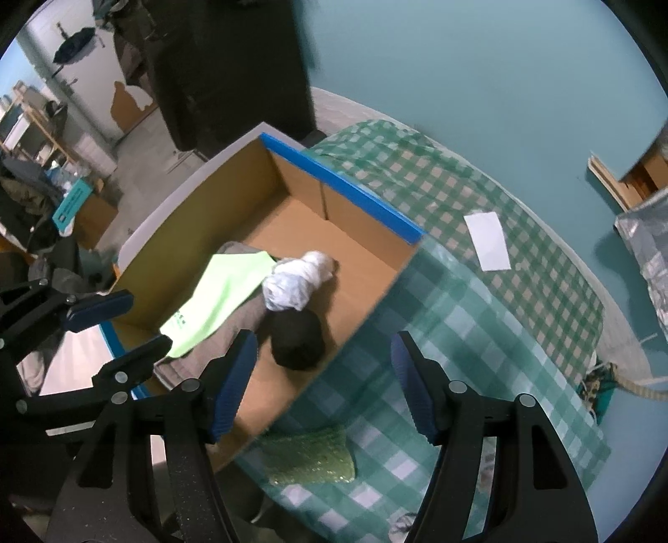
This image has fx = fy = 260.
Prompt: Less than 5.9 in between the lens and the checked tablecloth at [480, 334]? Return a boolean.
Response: False

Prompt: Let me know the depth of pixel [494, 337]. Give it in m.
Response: 0.268 m

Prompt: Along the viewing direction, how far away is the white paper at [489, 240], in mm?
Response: 634 mm

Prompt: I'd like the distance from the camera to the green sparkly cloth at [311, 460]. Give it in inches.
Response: 9.2 in

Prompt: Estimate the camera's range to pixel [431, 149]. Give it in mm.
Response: 728 mm

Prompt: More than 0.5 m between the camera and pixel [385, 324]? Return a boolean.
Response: False

